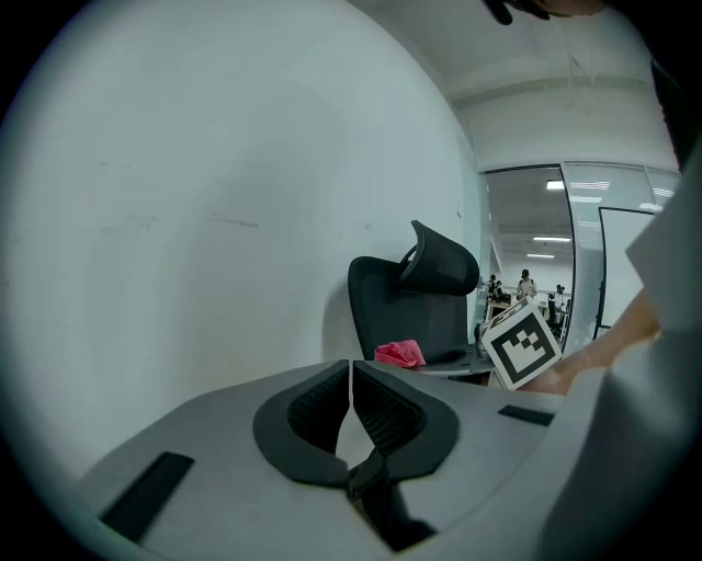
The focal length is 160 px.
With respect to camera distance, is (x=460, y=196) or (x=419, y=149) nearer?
(x=419, y=149)

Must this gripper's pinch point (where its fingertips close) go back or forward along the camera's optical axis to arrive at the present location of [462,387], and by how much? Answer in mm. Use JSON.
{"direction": "back", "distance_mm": 47}

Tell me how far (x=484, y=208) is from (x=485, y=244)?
375 mm

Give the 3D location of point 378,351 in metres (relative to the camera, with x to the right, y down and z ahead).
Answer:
(0.037, 0.099, 0.220)

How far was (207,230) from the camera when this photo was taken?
199 millimetres

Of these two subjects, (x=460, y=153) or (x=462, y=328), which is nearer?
(x=462, y=328)

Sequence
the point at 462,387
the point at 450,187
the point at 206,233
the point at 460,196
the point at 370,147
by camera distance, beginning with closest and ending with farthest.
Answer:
the point at 462,387, the point at 206,233, the point at 370,147, the point at 450,187, the point at 460,196

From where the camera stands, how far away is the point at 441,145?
2.406 feet

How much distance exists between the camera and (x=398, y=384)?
0.074 m

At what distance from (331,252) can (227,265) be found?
0.648ft

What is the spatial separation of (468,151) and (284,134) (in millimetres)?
1895

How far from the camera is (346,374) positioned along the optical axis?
0.313ft

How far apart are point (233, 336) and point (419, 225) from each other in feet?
1.329

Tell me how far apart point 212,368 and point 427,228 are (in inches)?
21.51

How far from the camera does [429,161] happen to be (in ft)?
2.052

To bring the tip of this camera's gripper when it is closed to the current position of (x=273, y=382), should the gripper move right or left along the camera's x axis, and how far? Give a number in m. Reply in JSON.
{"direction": "left", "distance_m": 0.048}

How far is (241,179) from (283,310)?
0.240 meters

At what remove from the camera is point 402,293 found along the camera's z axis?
38.3cm

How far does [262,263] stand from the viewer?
258 mm

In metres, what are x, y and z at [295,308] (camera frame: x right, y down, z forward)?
(-0.107, 0.053, 0.299)

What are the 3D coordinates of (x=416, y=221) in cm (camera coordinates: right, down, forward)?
(13.9, -12.8, 33.7)

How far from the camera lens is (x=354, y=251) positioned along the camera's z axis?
38.3cm

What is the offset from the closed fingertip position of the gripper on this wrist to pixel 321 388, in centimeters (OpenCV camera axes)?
(-2.4, 0.3, -3.3)

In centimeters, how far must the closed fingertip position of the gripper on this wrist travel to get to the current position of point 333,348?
26.8

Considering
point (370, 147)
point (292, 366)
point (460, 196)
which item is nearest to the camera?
point (292, 366)

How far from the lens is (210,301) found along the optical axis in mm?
207

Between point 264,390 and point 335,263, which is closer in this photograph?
point 264,390
